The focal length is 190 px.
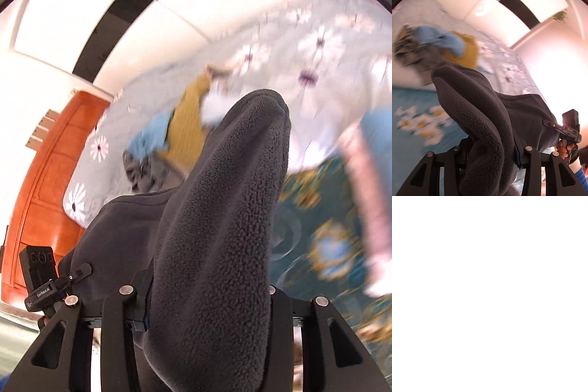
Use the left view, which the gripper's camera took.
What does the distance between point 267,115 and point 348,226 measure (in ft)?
0.783

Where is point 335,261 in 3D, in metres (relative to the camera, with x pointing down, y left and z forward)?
(0.093, -0.205, 0.202)

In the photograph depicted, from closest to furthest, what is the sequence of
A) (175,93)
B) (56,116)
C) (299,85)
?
(299,85), (175,93), (56,116)

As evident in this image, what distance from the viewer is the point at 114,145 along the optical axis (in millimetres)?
898

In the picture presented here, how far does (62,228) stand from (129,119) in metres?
0.745

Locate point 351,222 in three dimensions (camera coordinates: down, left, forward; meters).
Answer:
(0.036, -0.232, 0.202)

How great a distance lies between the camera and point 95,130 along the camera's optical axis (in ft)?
3.277

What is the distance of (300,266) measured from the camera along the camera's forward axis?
0.238 meters

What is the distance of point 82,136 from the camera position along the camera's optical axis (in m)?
1.103

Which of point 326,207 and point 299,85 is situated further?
point 299,85

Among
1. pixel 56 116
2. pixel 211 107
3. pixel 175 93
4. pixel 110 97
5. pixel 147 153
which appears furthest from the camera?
pixel 110 97

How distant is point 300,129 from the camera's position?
29.5 cm

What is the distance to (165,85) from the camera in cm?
94.9

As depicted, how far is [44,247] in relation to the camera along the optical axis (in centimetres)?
22.8

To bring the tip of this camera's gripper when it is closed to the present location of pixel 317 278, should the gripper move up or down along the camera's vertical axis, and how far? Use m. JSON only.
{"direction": "down", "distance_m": 0.077}

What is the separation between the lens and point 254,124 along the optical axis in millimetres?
85

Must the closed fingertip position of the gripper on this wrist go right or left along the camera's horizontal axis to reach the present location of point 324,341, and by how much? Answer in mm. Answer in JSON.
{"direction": "right", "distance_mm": 44}

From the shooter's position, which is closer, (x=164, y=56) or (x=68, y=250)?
(x=68, y=250)

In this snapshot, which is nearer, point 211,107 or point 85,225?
point 211,107

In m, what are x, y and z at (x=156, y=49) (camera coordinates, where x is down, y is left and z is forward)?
(-1.105, 0.293, 1.045)

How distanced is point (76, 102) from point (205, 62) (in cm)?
111.3

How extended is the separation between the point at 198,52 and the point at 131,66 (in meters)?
0.642

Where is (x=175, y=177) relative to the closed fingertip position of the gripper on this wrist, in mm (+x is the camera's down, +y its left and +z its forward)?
(-93, 56, 361)

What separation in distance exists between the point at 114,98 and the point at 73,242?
3.385 feet

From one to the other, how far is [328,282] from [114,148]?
100.7cm

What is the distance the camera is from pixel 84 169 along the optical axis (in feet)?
2.819

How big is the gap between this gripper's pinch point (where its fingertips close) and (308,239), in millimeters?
211
